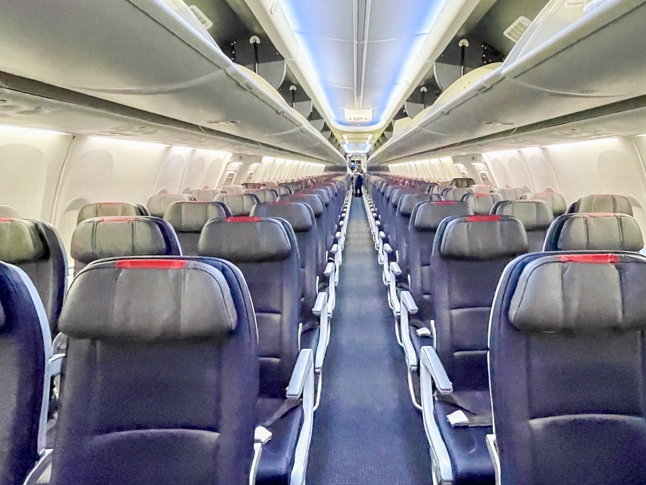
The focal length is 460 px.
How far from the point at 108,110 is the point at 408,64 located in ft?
20.8

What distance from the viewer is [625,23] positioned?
5.71 ft

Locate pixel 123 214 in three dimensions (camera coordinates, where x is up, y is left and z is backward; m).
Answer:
(0.28, 1.95, -4.88)

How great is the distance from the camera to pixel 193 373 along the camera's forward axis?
63.2 inches

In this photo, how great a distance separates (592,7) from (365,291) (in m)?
5.38

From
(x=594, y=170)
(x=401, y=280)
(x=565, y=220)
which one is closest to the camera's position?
(x=565, y=220)

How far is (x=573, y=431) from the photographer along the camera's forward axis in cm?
150

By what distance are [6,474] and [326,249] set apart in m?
5.42

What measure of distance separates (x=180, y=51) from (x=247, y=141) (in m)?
6.39

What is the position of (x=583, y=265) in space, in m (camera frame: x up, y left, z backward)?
(-0.08, -0.88, -1.47)

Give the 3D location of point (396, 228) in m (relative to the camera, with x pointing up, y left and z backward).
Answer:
(0.21, -1.13, -6.91)

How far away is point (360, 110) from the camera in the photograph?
1545 centimetres

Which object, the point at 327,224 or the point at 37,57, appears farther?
the point at 327,224

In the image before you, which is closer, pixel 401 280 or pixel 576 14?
pixel 576 14

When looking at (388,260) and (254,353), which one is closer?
(254,353)

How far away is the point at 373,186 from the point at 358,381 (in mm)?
17568

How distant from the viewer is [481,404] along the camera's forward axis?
252 centimetres

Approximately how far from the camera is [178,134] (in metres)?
6.42

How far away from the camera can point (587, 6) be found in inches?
96.4

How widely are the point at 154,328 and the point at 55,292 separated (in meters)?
1.78

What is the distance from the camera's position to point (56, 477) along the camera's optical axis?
5.05 feet

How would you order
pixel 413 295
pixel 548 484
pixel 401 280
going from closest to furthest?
pixel 548 484 < pixel 413 295 < pixel 401 280

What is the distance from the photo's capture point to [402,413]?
3373mm
